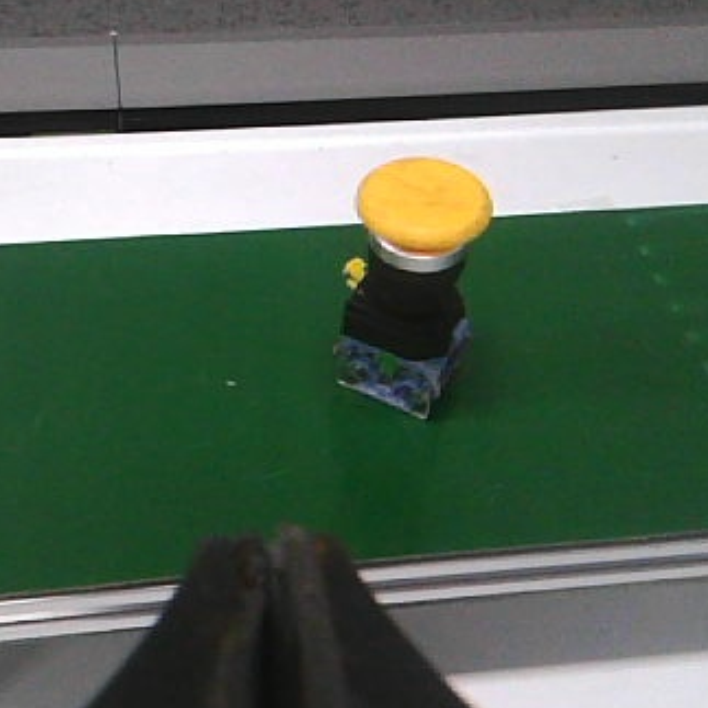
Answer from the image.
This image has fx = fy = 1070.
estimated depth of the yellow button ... 0.30m
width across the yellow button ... 0.04m
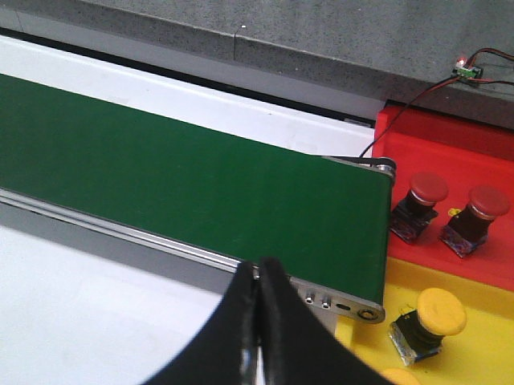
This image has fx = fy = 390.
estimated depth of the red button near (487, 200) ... 0.38m
